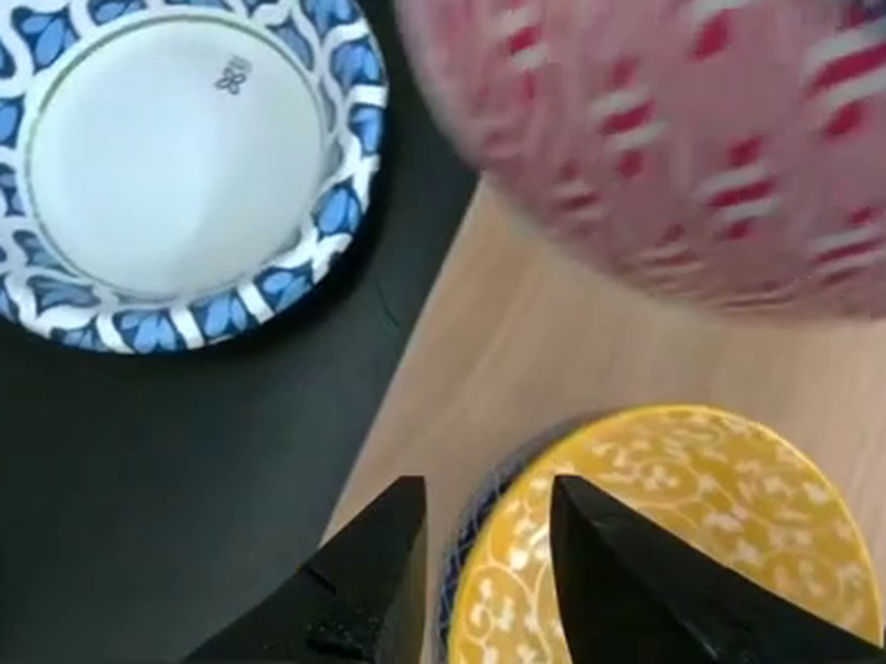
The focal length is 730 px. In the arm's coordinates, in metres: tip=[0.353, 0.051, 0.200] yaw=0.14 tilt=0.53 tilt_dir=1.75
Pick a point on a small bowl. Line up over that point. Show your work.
Small bowl: at (149, 124)
Spot straight below the gripper: (474, 518)
Offset right in the picture ≈ -0.141 m
Offset up in the picture ≈ 0.168 m
Picture right, in the arm's axes = (cos(yaw), sin(yaw)) = (cos(0.14), sin(0.14)) = (0.990, 0.140)
Picture up, in the arm's axes = (-sin(yaw), cos(yaw)) = (-0.140, 0.990)
Move = offset right · picture right + offset up · picture up = -0.141 · (0.990, 0.140) + 0.168 · (-0.140, 0.990) = (-0.163, 0.147) m
New position = tip + move = (0.353, 0.051) + (-0.163, 0.147) = (0.190, 0.198) m
Length of the move = √((-0.163)² + 0.147²) = 0.219 m
Already lined up (within 0.02 m)? 0.219 ≥ 0.02, so no
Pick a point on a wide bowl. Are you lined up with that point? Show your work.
Wide bowl: at (801, 151)
Spot straight below the gripper: (474, 518)
Offset right in the picture ≈ 0.033 m
Offset up in the picture ≈ 0.042 m
Picture right, in the arm's axes = (cos(yaw), sin(yaw)) = (cos(0.14), sin(0.14)) = (0.990, 0.140)
Picture up, in the arm's axes = (-sin(yaw), cos(yaw)) = (-0.140, 0.990)
Move = offset right · picture right + offset up · picture up = 0.033 · (0.990, 0.140) + 0.042 · (-0.140, 0.990) = (0.027, 0.046) m
New position = tip + move = (0.353, 0.051) + (0.027, 0.046) = (0.380, 0.097) m
Length of the move = √(0.027² + 0.046²) = 0.053 m
Lined up (within 0.02 m)? 0.053 ≥ 0.02, so no
